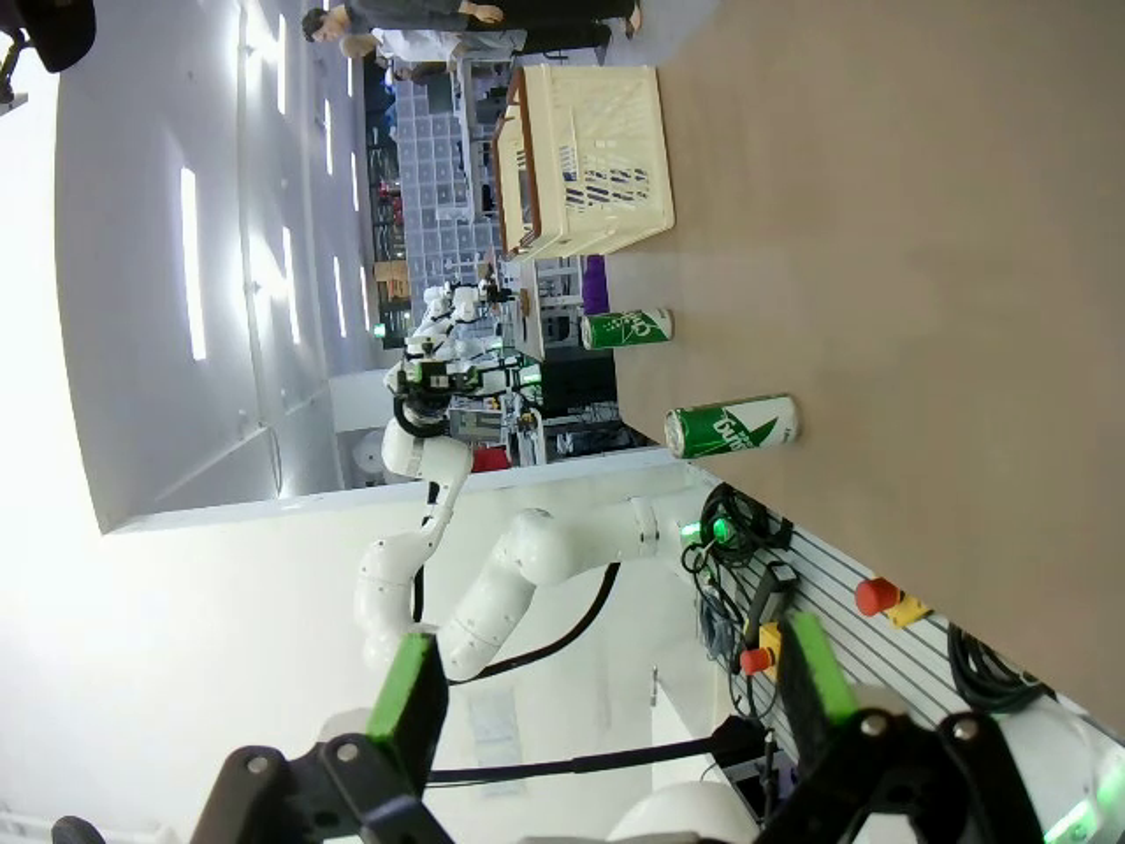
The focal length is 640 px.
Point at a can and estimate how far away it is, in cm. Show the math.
Pixel: (624, 327)
Opposite edges: (581, 334), (674, 323)
Span in the image = sqrt((674 - 581)**2 + (334 - 323)**2) = 94 px
Actual span ~ 14.2 cm
Distance = focal length * actual span / span in the image = 640 * 14.2 / 94 = 96.7 cm
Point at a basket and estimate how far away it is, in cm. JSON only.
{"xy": [580, 159], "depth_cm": 82.6}
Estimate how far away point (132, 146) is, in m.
2.297
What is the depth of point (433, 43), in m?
3.260
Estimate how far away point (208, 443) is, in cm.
296.7
